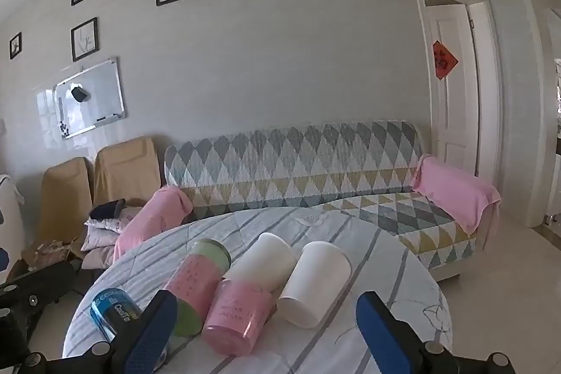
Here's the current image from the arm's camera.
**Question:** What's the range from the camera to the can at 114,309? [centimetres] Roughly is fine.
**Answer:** From where the picture was taken, the can at 114,309 is about 26 centimetres away.

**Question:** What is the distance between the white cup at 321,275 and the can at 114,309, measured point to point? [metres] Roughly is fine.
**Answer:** The Euclidean distance from the white cup at 321,275 to the can at 114,309 measures 0.24 metres.

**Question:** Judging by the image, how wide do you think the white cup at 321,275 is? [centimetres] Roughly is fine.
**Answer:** To fit around the white cup at 321,275, the fingers should spread 6 centimetres.

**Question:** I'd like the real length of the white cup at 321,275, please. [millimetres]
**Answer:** Taking its longest dimension, the white cup at 321,275 measures about 103 millimetres.

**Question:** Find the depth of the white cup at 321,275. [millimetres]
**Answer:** The white cup at 321,275 appears at a camera distance of 287 millimetres.

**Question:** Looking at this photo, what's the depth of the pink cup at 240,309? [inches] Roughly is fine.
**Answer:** Seen from the camera, the pink cup at 240,309 lies at a depth of 10 inches.

